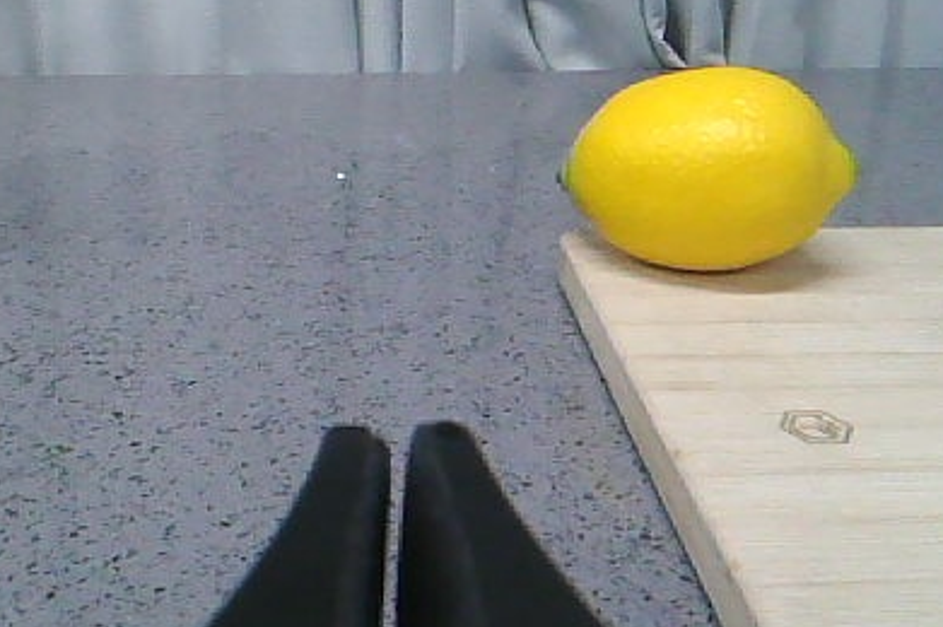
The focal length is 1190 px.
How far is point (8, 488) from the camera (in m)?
0.306
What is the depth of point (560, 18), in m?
0.743
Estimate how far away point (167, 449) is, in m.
0.323
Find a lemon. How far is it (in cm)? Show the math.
Location: (712, 167)
Endpoints: (625, 252), (792, 85)
Apparent size = √((792 - 625)² + (252 - 85)²) = 236 px
Real size ≈ 7.4 cm
Distance from the camera = focal length · real size / apparent size = 1190 · 7.4 / 236 = 37.3 cm
